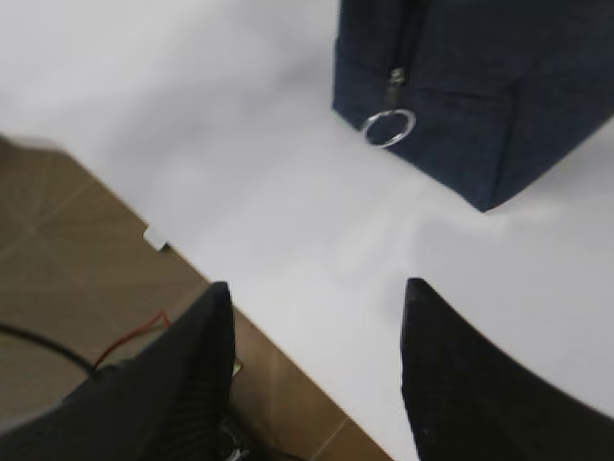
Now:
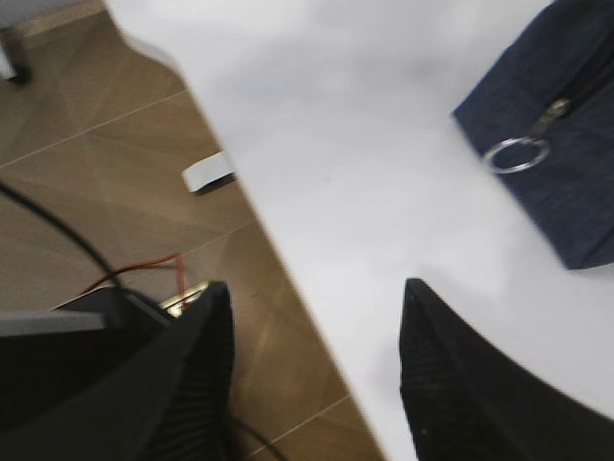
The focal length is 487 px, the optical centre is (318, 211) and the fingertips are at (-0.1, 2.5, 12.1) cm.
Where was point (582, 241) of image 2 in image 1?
[481, 183]
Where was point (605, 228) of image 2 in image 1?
[492, 166]
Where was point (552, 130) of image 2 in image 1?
[402, 96]
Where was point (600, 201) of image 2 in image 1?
[475, 144]
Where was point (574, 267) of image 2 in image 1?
[486, 208]
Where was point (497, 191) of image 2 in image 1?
[395, 164]
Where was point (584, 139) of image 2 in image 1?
[433, 96]
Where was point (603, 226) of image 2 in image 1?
[489, 164]
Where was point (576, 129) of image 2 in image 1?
[420, 90]
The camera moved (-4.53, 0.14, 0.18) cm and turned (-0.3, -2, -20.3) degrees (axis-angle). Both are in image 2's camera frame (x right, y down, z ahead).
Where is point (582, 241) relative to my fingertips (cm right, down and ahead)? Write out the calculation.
Same point in image 1: (481, 183)
Lens distortion: small
Corrected for the turn = (481, 183) rotated by (0.3, 2, 20.3) degrees = (500, 242)
Disparity in x = 500 - 582 = -82 px
Pixels from centre = 500 - 318 = 182 px
Depth = (focal length * move right - pixels from centre * move ahead) / disparity = (487 * (-4.53) - 182 * 0.18) / (-82) = (-2206.11 - 32.76) / (-82) = -2238.87 / (-82) = 27.3 cm
Right of the camera ~ 14.6 cm
Down from the camera ~ 1.7 cm
From the fingertips = (right, down, depth) - fingertips = (14.6, 1.7, 27.3) - (-0.1, 2.5, 12.1) = (14.7, -0.8, 15.2) cm
Would closing now pinch that exact spot? no
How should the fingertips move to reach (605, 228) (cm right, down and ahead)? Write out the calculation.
Same point in image 1: (492, 166)
Lens distortion: small
Corrected for the turn = (492, 166) rotated by (0.3, 2, 20.3) degrees = (516, 230)
Disparity in x = 516 - 605 = -89 px
Pixels from centre = 516 - 318 = 198 px
Depth = (focal length * move right - pixels from centre * move ahead) / disparity = (487 * (-4.53) - 198 * 0.18) / (-89) = (-2206.11 - 35.64) / (-89) = -2241.75 / (-89) = 25.2 cm
Right of the camera ~ 14.6 cm
Down from the camera ~ 0.9 cm
From the fingertips = (right, down, depth) - fingertips = (14.6, 0.9, 25.2) - (-0.1, 2.5, 12.1) = (14.7, -1.6, 13.1) cm
Would closing now pinch that exact spot? no
